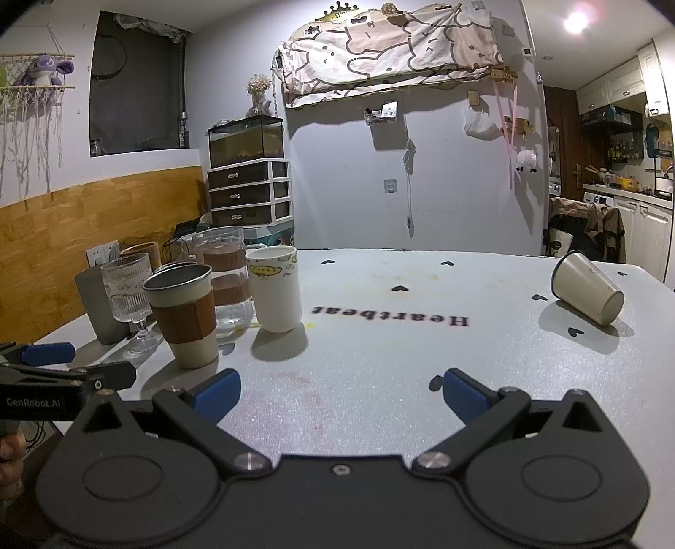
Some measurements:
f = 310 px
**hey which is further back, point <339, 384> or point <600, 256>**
point <600, 256>

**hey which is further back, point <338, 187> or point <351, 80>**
point <338, 187>

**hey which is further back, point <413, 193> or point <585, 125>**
point <585, 125>

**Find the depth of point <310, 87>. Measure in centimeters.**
115.9 cm

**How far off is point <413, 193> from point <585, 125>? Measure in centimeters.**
269.8 cm

